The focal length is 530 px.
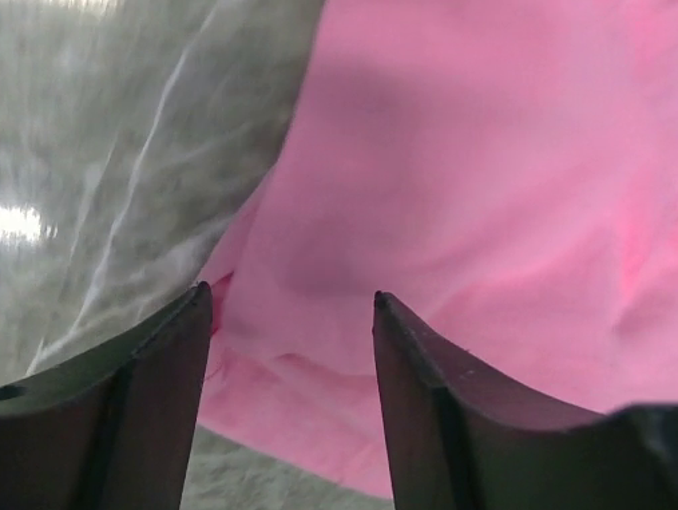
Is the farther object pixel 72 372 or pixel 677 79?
pixel 677 79

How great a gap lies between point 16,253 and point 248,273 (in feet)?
0.269

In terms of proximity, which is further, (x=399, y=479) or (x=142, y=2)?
(x=142, y=2)

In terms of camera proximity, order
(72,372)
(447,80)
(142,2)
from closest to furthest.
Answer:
(72,372) < (142,2) < (447,80)

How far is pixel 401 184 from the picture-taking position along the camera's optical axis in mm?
205

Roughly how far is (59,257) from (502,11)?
18.6cm

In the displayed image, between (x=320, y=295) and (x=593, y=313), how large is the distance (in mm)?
128

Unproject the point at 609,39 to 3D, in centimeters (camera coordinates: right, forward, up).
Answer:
(10.9, 21.3, 8.7)

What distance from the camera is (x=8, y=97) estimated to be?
159mm

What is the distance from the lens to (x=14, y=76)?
0.517 feet

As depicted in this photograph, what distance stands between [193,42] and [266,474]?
0.636ft

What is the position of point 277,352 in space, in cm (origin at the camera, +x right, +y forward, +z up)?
(-2.6, 21.6, -4.0)

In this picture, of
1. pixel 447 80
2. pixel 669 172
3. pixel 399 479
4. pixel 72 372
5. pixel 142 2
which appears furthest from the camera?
pixel 669 172

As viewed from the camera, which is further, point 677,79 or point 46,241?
point 677,79

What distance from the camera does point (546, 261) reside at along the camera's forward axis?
0.231 metres

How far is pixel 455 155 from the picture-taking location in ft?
0.680

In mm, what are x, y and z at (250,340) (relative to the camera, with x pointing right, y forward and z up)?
(-36, 211, -34)

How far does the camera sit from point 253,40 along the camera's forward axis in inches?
7.09

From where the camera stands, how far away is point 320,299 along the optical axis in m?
0.211

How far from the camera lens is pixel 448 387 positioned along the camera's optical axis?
82 millimetres

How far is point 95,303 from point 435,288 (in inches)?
5.27

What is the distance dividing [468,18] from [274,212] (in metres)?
0.102

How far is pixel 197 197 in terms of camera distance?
192 millimetres
